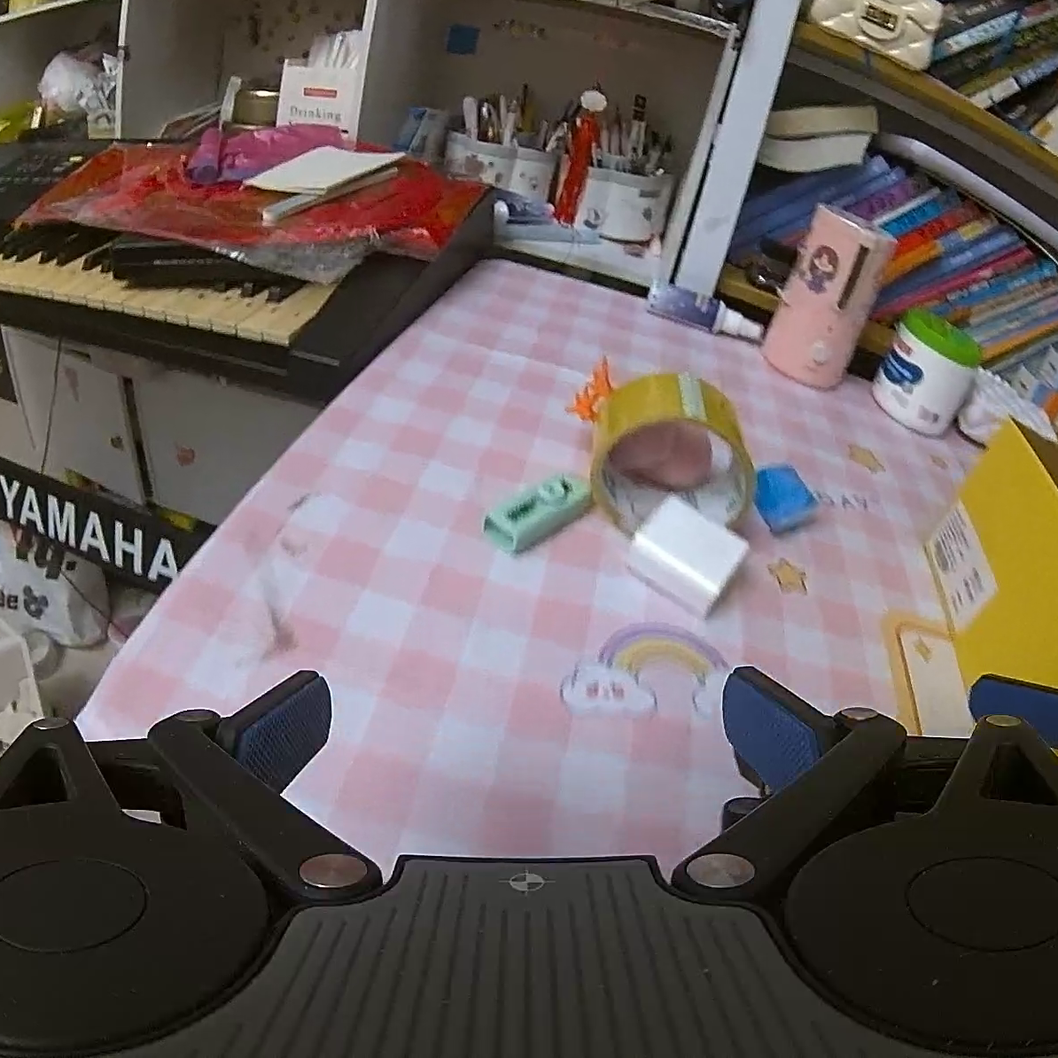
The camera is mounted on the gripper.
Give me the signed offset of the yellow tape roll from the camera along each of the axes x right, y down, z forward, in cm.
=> (8.0, -3.7, 37.7)
